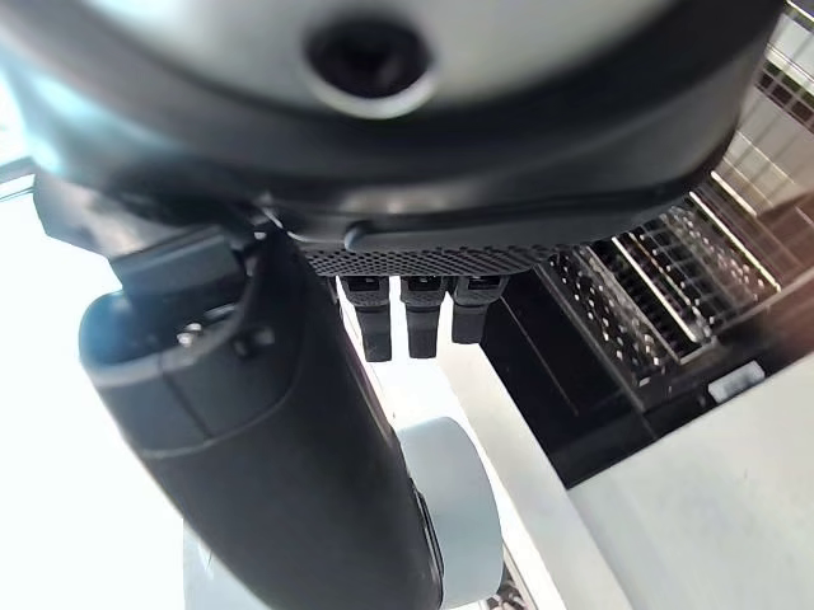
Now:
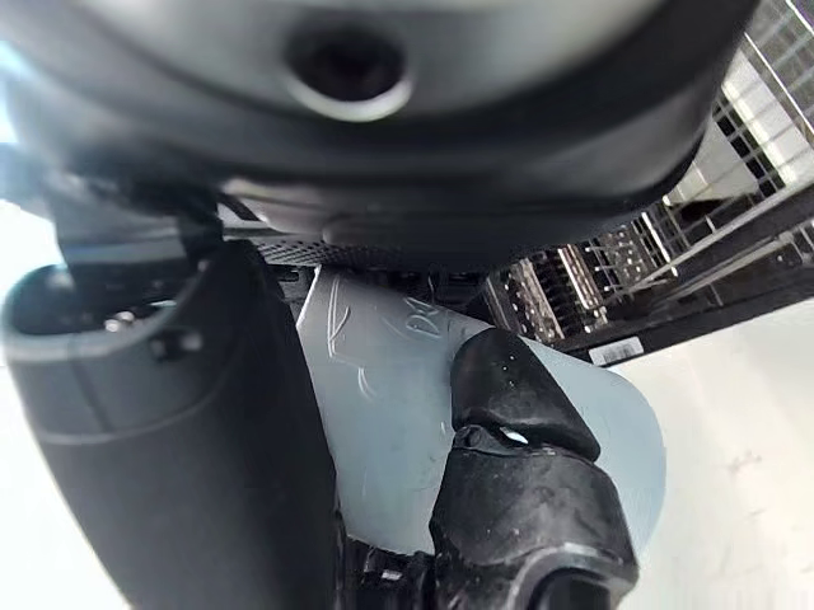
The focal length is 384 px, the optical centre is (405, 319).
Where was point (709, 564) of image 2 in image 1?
out of view
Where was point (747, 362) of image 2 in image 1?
out of view
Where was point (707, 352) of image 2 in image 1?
out of view
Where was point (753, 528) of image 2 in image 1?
out of view
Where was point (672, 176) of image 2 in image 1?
on the gripper
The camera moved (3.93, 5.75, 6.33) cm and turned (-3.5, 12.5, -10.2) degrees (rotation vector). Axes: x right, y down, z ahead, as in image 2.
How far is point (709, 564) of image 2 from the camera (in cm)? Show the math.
Same point in image 1: out of view, so can't triangulate
Estimated depth ≈ 29.1 cm
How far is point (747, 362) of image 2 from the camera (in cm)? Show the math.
Same point in image 1: out of view, so can't triangulate
Estimated depth ≈ 36.8 cm
